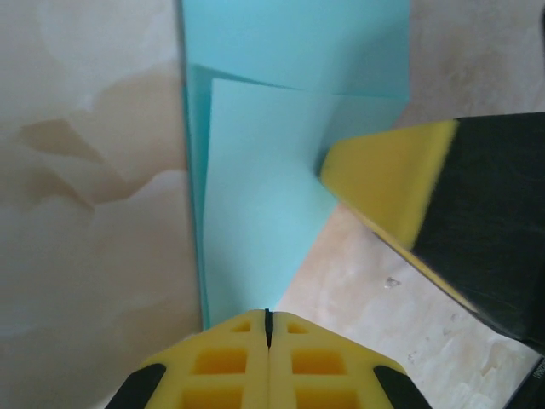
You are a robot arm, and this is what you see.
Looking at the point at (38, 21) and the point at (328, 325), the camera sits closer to the point at (38, 21).
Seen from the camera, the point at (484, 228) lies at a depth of 8.2 centimetres.
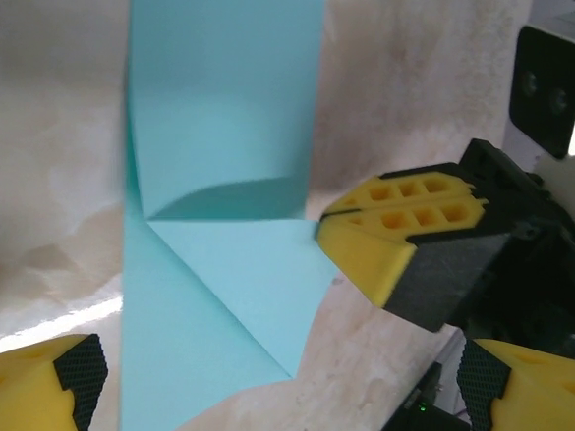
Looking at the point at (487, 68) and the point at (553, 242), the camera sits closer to the point at (553, 242).
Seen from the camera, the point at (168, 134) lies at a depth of 13.0 centimetres.
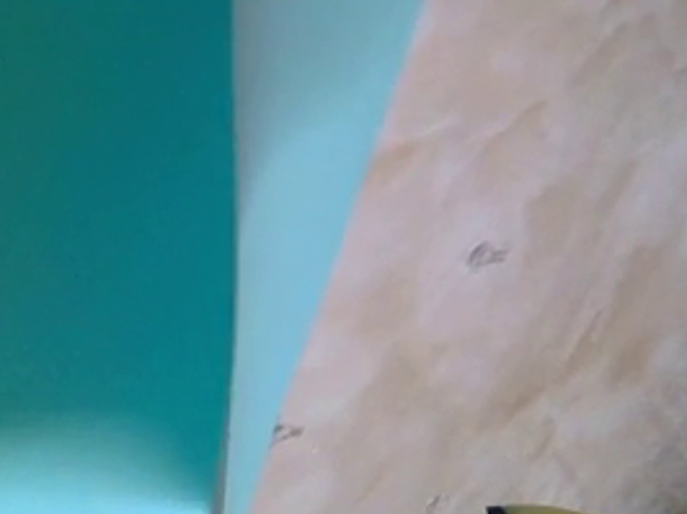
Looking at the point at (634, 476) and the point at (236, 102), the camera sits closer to the point at (236, 102).
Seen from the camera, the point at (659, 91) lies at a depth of 21.9 centimetres.
